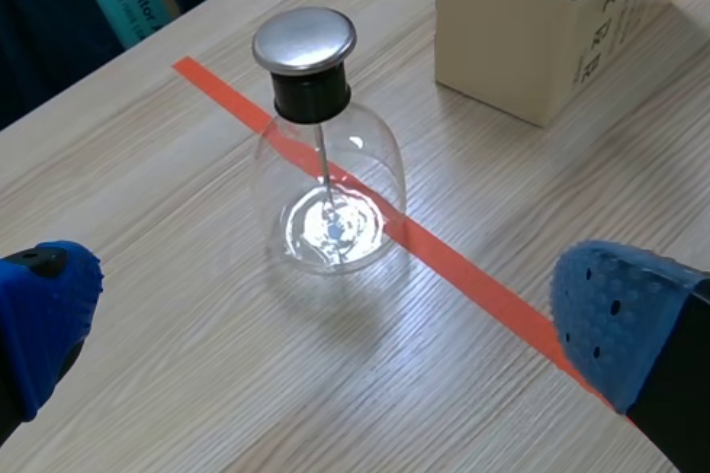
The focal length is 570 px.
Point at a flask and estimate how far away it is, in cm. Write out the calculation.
Position in the image: (324, 208)
Edges: (259, 140), (395, 140)
Span in pixels = 395 - 259 = 136 px
Actual span: about 7.9 cm
Depth = focal length * actual span / span in pixels = 570 * 7.9 / 136 = 33.1 cm
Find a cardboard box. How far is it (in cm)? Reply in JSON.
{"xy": [520, 48], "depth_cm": 36.5}
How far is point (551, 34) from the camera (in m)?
0.343
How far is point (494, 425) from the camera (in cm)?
29.6
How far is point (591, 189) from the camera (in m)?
0.363
